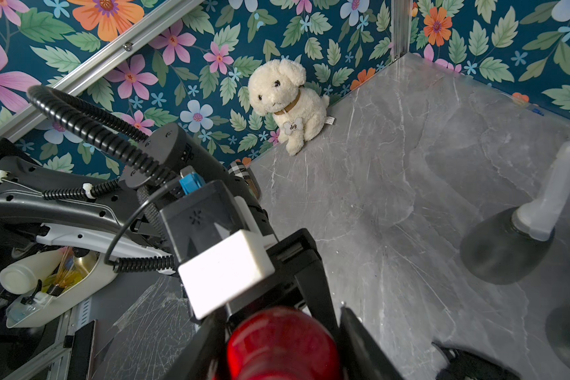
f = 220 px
how far is the white nozzle at column 537, row 214 away from the gripper tips
(Unit: centimeters) Return JSON. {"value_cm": 30.9}
